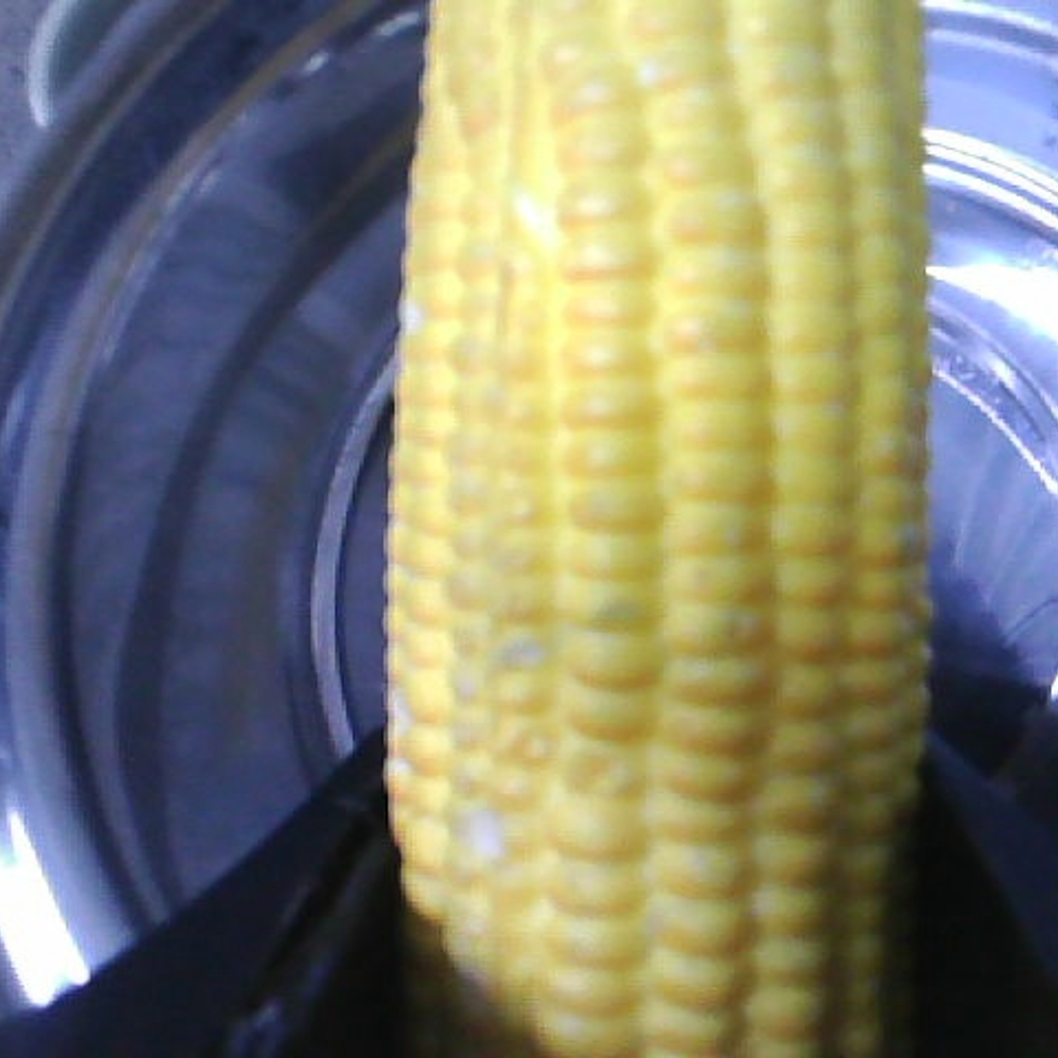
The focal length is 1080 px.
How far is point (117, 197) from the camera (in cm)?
17.1
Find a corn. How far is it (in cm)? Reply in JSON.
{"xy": [660, 534], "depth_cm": 7.9}
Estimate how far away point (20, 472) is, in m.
0.16
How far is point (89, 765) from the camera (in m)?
0.15
